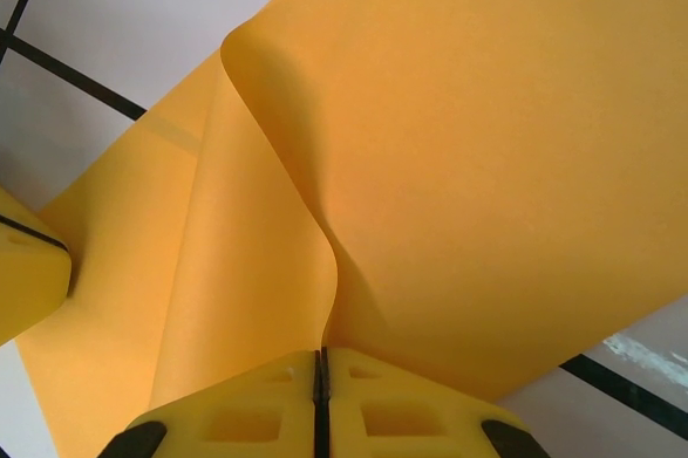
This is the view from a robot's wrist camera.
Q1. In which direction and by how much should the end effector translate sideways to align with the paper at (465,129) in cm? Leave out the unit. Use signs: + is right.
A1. +3

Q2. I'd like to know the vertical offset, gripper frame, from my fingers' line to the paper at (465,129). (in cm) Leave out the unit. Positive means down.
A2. -5

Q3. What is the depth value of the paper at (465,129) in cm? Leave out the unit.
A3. 9

